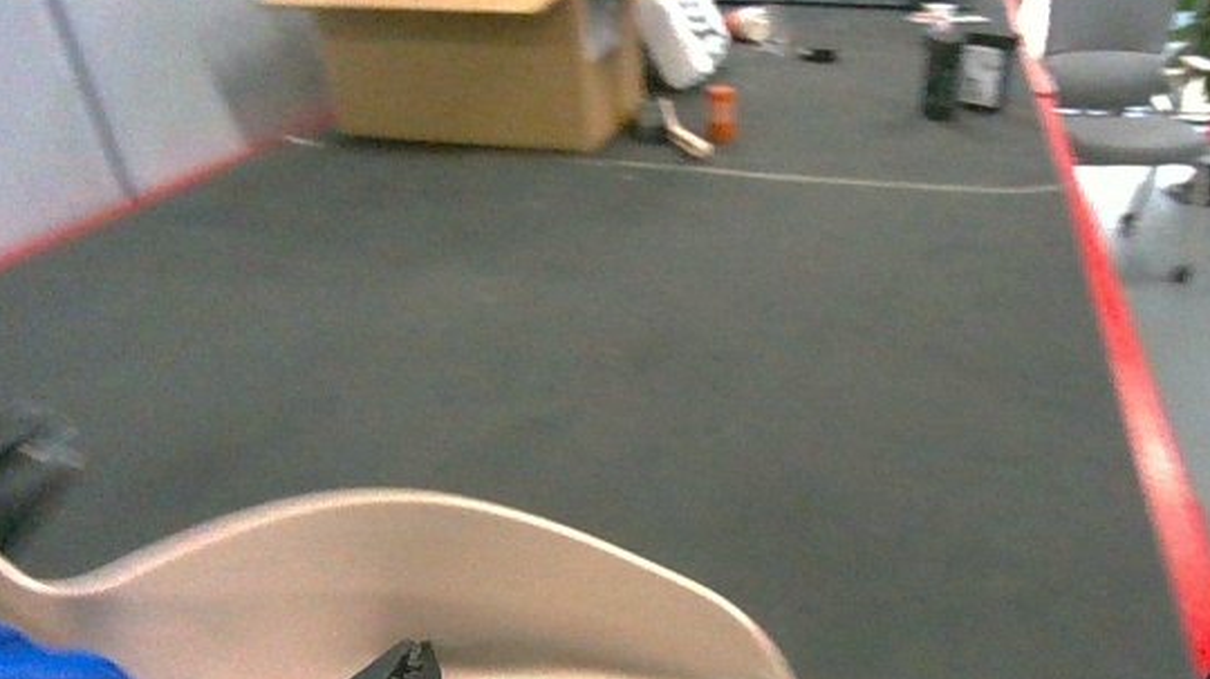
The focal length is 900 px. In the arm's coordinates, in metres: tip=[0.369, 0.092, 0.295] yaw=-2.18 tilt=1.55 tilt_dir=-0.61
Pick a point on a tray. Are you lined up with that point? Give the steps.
Tray: pixel (444, 536)
Spot straight below the gripper: below the picture
Offset right in the picture: about -0.098 m
Offset up in the picture: about 0.137 m
Picture right, in the arm's axes = (cos(yaw), sin(yaw)) = (cos(-2.18), sin(-2.18)) = (-0.572, -0.820)
Picture up, in the arm's axes = (-sin(yaw), cos(yaw)) = (0.820, -0.572)
Move = offset right * picture right + offset up * picture up = -0.098 * (-0.572, -0.820) + 0.137 * (0.820, -0.572) = (0.168, 0.002) m
New position = tip + move = (0.369, 0.092) + (0.168, 0.002) = (0.537, 0.094) m
Length of the move = sqrt(0.168^2 + 0.002^2) = 0.168 m
Lined up (within 0.02 m)? 0.168 >= 0.02, so no
